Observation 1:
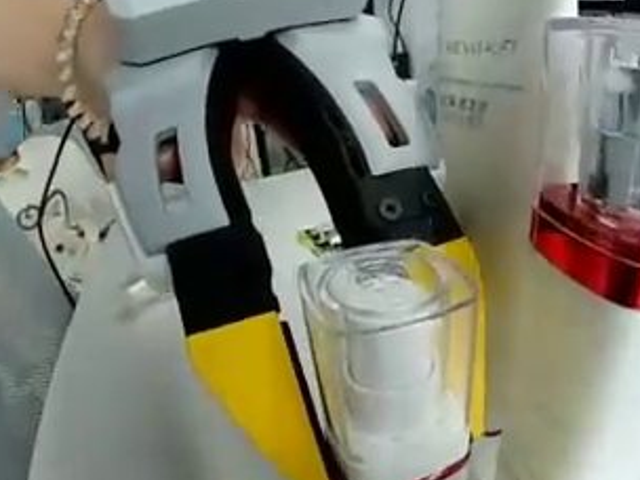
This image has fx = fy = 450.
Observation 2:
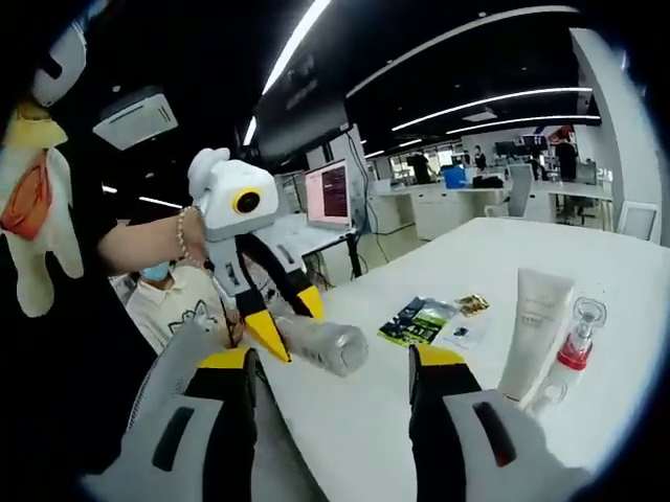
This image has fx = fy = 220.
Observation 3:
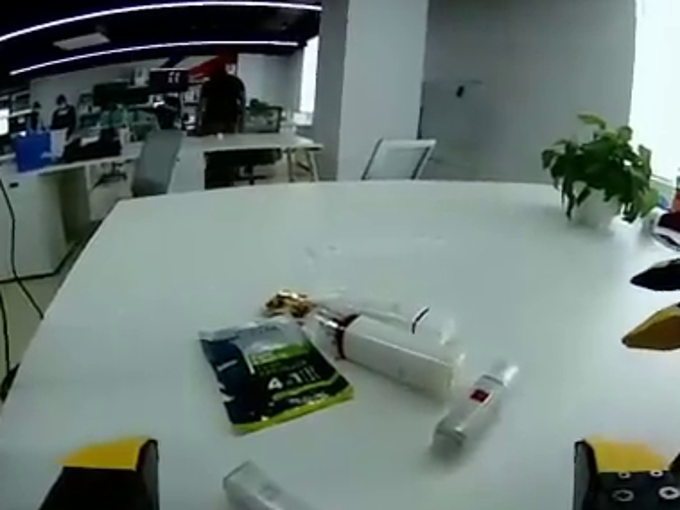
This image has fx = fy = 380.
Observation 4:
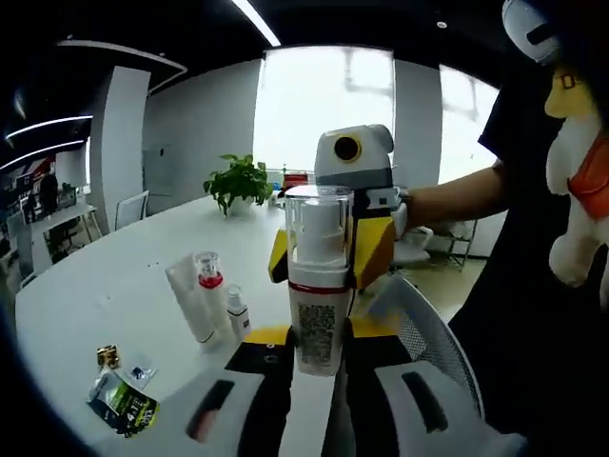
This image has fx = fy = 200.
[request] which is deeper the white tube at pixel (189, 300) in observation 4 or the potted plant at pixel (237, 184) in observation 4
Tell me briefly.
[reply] That's the potted plant.
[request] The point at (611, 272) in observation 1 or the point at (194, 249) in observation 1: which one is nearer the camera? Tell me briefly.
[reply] The point at (611, 272) in observation 1, it seems.
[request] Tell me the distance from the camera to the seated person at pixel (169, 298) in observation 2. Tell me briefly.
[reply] Its depth is about 61.6 centimetres.
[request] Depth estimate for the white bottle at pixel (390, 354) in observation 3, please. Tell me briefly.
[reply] Roughly 35.5 centimetres from the viewpoint.
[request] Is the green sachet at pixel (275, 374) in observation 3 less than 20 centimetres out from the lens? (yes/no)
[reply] no
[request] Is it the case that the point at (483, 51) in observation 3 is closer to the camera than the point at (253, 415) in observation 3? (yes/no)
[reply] no
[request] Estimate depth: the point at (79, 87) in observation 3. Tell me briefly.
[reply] That's 479.5 centimetres.
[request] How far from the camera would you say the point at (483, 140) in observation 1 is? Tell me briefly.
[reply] It's 11.4 centimetres away.
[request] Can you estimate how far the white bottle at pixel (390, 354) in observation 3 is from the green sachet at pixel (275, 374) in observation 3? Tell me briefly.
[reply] Estimated: 11.5 centimetres.
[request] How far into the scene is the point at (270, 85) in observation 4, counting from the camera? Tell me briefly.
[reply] Around 217.7 centimetres.
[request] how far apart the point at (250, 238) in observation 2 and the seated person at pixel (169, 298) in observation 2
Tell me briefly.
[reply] That's roughly 65.5 centimetres.
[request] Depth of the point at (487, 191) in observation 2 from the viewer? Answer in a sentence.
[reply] The camera is 214.0 centimetres from the point at (487, 191) in observation 2.
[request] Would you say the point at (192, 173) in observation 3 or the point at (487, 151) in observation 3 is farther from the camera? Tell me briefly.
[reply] The point at (487, 151) in observation 3, I'd say.
